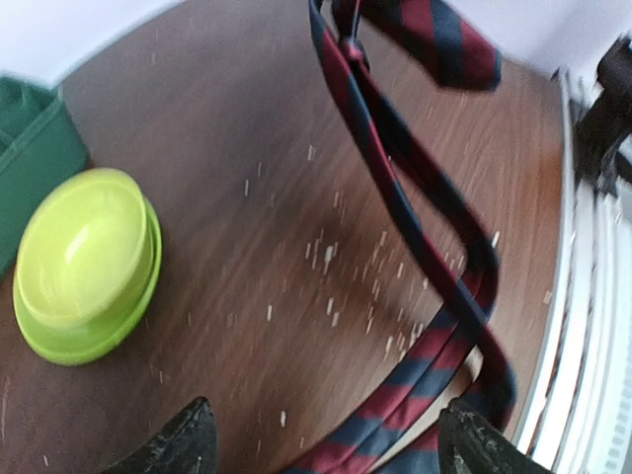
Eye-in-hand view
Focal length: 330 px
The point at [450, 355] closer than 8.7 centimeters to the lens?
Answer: No
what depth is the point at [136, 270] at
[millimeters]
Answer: From the lens, the point at [136, 270] is about 181 millimeters away.
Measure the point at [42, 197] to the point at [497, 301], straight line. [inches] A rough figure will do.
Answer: The point at [497, 301] lies at a distance from the point at [42, 197] of about 16 inches.
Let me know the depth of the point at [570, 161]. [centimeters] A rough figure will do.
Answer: Along the camera's viewing axis, the point at [570, 161] is 32 centimeters out.
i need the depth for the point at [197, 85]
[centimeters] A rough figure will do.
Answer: In camera coordinates, the point at [197, 85] has a depth of 34 centimeters.
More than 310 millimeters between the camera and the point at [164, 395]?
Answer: No
